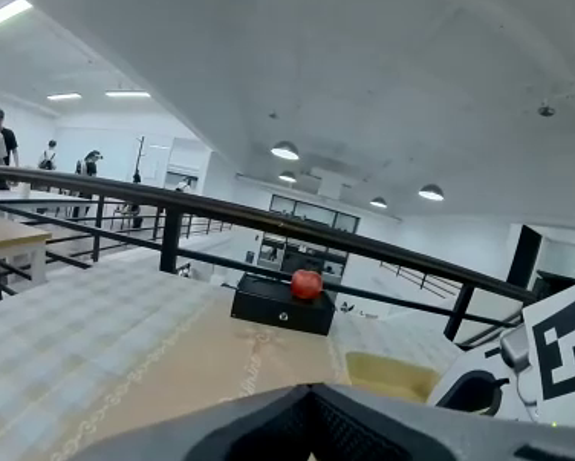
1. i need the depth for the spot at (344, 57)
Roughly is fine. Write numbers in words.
Three thousand ninety-four millimetres
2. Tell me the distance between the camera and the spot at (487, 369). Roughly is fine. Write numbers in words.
One hundred thirty millimetres
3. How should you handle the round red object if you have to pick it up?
Close your gripper gently around its sides so it doesn't get bruised or roll away.
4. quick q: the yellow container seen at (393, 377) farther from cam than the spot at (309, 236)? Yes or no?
No
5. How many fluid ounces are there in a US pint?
16 fluid ounces
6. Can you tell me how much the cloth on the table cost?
No, I can't tell its price from a photo.
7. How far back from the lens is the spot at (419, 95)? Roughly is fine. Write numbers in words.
Three thousand two hundred fifty-five millimetres
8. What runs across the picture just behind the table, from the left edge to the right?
A dark railing
